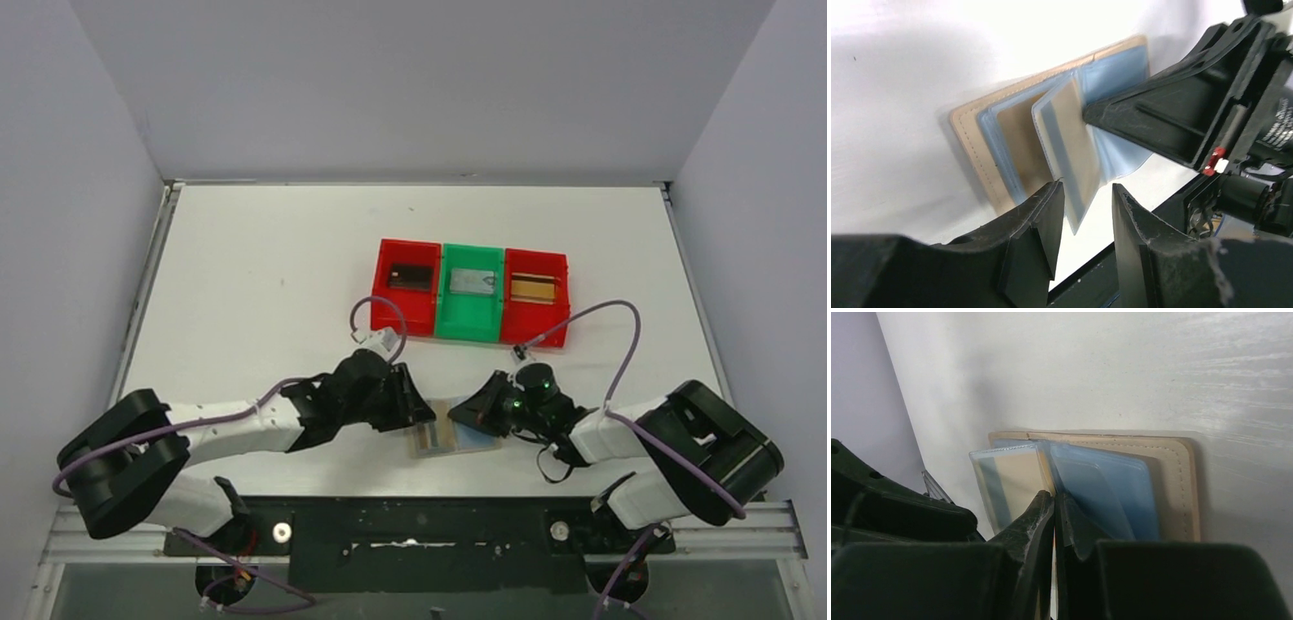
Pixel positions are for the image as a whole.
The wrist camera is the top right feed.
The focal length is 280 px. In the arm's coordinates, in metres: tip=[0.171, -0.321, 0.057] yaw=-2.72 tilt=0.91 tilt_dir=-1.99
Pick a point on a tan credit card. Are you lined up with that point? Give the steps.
Tan credit card: pixel (1066, 131)
Where the gripper would land if lowered vertically: (1036, 164)
Gap right in the picture ≈ 0.019 m
Gap up in the picture ≈ 0.021 m
Picture right, in the arm's axes = (cos(yaw), sin(yaw)) = (cos(-2.72), sin(-2.72)) = (-0.912, -0.409)
Picture up, in the arm's axes = (-sin(yaw), cos(yaw)) = (0.409, -0.912)
Move = gap right × picture right + gap up × picture up = 0.019 × (-0.912, -0.409) + 0.021 × (0.409, -0.912) = (-0.009, -0.027) m
Target = tip + move = (0.171, -0.321) + (-0.009, -0.027) = (0.162, -0.348) m
Distance to move = √((-0.009)² + (-0.027)²) = 0.028 m
Lined up (within 0.02 m)? 0.028 ≥ 0.02, so no
